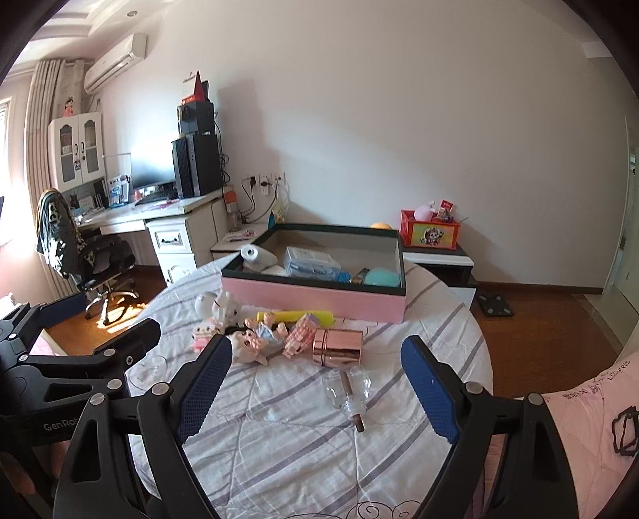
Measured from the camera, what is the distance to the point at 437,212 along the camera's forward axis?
1.38 meters

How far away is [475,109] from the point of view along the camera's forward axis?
1.05m

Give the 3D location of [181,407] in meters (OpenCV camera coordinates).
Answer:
(-0.043, 0.043, 0.062)

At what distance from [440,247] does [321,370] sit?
1292mm

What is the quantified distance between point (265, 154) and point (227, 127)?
338 mm

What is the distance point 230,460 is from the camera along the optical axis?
0.545 feet

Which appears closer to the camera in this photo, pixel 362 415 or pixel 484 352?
pixel 362 415

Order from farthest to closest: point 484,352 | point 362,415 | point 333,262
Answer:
point 333,262
point 484,352
point 362,415

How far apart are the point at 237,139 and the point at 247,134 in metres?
0.07

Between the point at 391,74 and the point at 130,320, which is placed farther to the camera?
the point at 130,320

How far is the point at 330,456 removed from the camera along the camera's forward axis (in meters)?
0.17

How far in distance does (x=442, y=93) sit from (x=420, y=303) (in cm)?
147.4

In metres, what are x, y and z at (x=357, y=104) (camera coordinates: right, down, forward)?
(0.252, -0.999, 1.190)

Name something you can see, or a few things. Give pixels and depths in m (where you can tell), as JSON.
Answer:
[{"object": "pink box", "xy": [316, 294], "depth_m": 0.345}, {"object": "red crate", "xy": [430, 234], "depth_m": 1.279}, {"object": "rose-gold canister", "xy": [338, 347], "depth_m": 0.253}, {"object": "clear glass bottle", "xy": [350, 393]}]

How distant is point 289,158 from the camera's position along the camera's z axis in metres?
1.41

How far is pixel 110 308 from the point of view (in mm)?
1524

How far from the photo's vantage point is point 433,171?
4.275 feet

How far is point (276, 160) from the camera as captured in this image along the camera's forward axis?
141.9cm
